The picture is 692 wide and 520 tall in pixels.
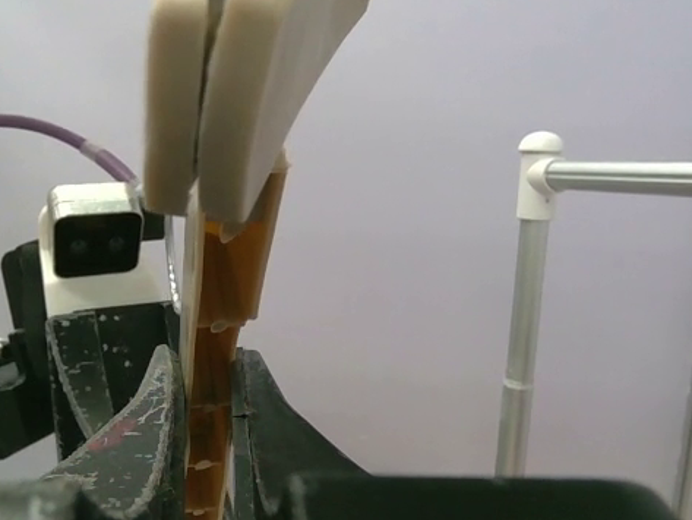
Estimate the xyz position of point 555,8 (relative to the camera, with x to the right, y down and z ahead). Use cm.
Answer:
(21.7, -26.7, 72.0)

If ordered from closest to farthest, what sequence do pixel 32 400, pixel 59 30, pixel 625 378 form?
1. pixel 32 400
2. pixel 59 30
3. pixel 625 378

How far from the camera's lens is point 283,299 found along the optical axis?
2.507 ft

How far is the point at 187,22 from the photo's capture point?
0.237 ft

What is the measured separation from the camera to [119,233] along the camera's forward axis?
287 millimetres

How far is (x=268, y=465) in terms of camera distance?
3.10 inches

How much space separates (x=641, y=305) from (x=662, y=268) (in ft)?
0.152

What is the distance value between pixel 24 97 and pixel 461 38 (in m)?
0.506

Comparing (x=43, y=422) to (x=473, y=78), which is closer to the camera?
(x=43, y=422)

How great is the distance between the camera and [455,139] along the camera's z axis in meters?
0.740

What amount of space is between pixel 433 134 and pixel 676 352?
0.379 metres

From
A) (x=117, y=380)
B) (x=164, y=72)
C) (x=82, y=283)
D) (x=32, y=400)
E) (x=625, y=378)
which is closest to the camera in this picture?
(x=164, y=72)

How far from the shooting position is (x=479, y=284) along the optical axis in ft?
2.528

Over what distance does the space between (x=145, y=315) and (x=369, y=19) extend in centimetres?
52.8

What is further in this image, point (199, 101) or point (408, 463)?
point (408, 463)

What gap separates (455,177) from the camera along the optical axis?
0.748m

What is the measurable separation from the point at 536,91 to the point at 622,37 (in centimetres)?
10.0

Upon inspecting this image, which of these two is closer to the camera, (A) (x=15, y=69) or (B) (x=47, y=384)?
(B) (x=47, y=384)

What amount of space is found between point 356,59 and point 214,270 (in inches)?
25.88

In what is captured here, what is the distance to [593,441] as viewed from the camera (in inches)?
31.96

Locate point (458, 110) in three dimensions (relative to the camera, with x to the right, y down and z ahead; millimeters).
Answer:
(120, -165, 734)

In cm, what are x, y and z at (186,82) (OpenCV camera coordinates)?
(-2.0, -2.2, 7.5)

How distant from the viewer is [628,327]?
2.588ft
